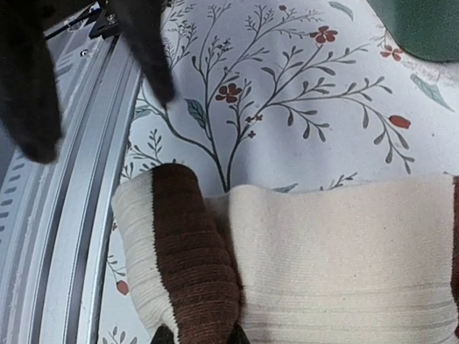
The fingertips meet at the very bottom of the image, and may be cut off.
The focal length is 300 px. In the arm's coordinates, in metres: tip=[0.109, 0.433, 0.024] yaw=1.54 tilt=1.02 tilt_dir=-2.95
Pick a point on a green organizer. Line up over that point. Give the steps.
Green organizer: at (427, 11)
Where the gripper would land: (200, 336)
Gap right in the picture ≈ 0.131 m
Gap up in the picture ≈ 0.117 m
Picture right, in the arm's axes = (cos(yaw), sin(yaw)) = (cos(1.54), sin(1.54)) = (0.031, 1.000)
Picture up, in the arm's axes = (-sin(yaw), cos(yaw)) = (-1.000, 0.031)
Move = gap right × picture right + gap up × picture up = 0.131 × (0.031, 1.000) + 0.117 × (-1.000, 0.031) = (-0.113, 0.135) m
Goal = tip + move = (0.109, 0.433) + (-0.113, 0.135) = (-0.004, 0.568) m
Distance to move = √((-0.113)² + 0.135²) = 0.176 m
Lined up before the move (within 0.02 m)? 0.176 ≥ 0.02, so no
